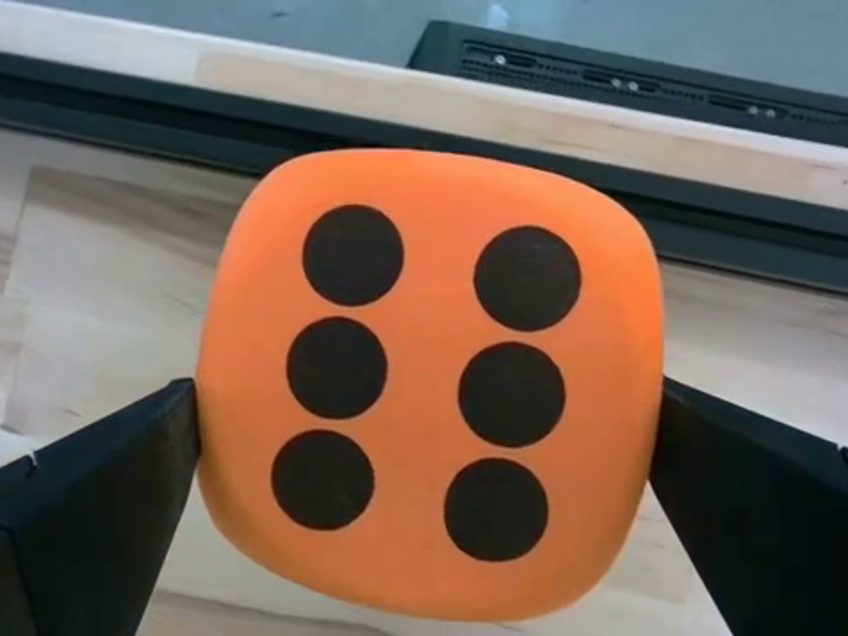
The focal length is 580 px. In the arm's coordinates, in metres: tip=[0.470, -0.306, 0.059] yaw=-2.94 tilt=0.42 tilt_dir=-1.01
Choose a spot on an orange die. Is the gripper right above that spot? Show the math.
Orange die: at (428, 369)
Spot straight below the gripper: (429, 414)
Offset right in the picture ≈ 0.000 m
Offset up in the picture ≈ 0.009 m
Picture right, in the arm's axes = (cos(yaw), sin(yaw)) = (cos(-2.94), sin(-2.94)) = (-0.980, -0.200)
Picture up, in the arm's axes = (-sin(yaw), cos(yaw)) = (0.200, -0.980)
Move = offset right · picture right + offset up · picture up = 0.000 · (-0.980, -0.200) + 0.009 · (0.200, -0.980) = (0.002, -0.009) m
New position = tip + move = (0.470, -0.306) + (0.002, -0.009) = (0.472, -0.315) m
Length of the move = √(0.002² + (-0.009)²) = 0.009 m
Lined up (within 0.02 m)? 0.009 < 0.02, so yes
